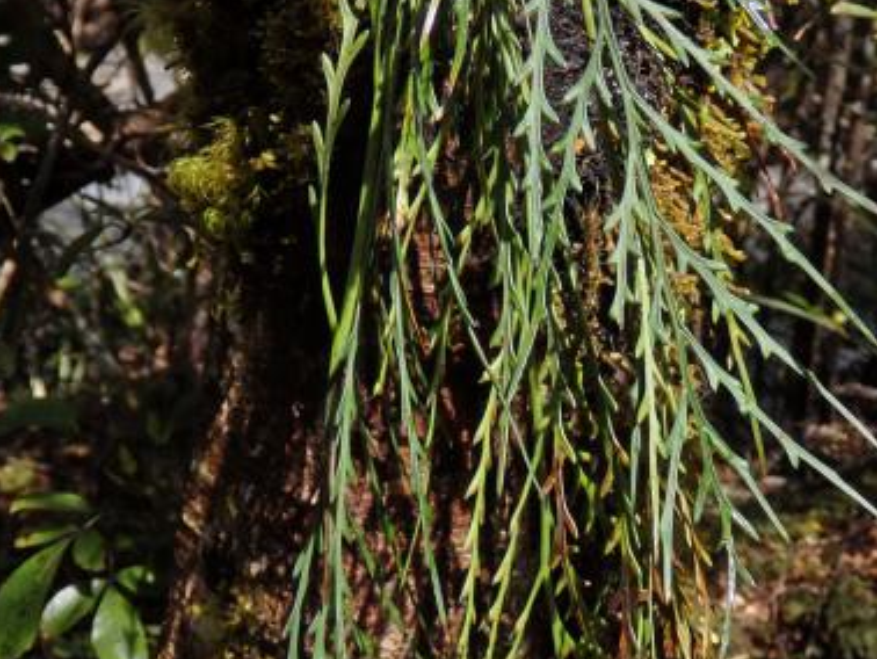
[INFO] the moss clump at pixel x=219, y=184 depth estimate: 47.4 centimetres
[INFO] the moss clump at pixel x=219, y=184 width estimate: 4.3 centimetres
